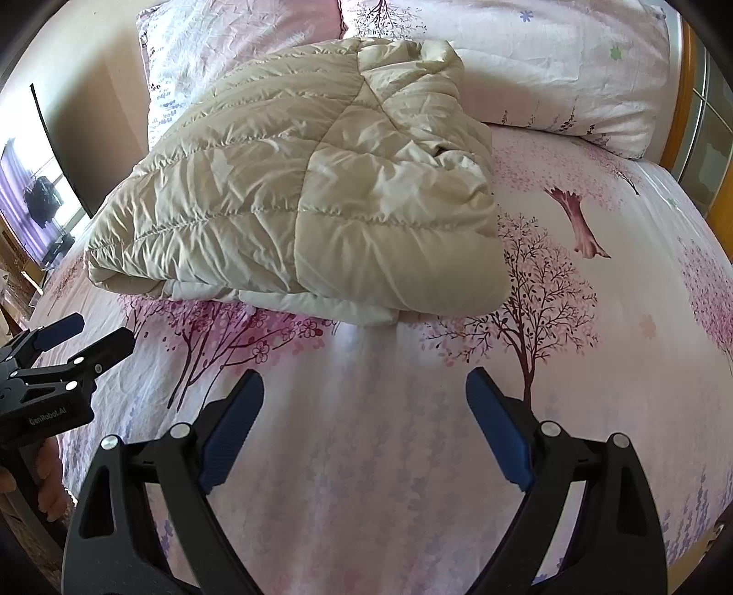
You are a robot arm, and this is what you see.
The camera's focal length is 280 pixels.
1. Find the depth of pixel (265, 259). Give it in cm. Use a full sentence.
Pixel (265, 259) has a depth from the camera of 10 cm.
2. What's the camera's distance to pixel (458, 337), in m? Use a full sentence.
Pixel (458, 337) lies at roughly 0.14 m from the camera.
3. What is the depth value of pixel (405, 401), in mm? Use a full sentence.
Pixel (405, 401) sits 123 mm from the camera.
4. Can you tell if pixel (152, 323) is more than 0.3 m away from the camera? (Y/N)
N
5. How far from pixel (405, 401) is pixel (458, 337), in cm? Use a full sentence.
Measured in 3D, the distance from pixel (458, 337) to pixel (405, 401) is 4 cm.
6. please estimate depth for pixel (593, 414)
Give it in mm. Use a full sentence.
Looking through the camera, pixel (593, 414) is about 101 mm away.
